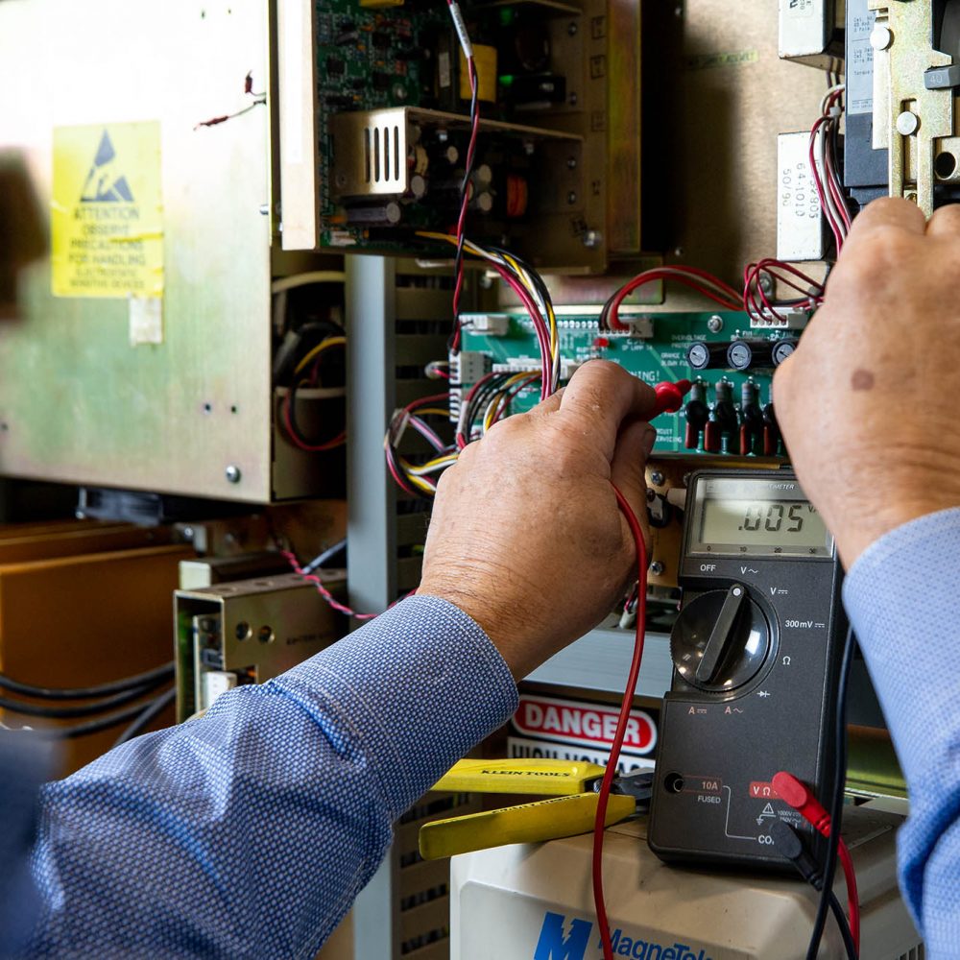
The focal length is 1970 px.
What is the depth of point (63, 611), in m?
1.22
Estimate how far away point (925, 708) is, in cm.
68.6
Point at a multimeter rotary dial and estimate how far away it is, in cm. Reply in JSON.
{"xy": [720, 640], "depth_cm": 83.0}
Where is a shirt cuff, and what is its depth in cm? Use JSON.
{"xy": [408, 694], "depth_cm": 77.9}
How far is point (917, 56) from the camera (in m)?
0.80
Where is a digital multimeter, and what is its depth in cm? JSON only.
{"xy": [747, 671], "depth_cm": 83.1}
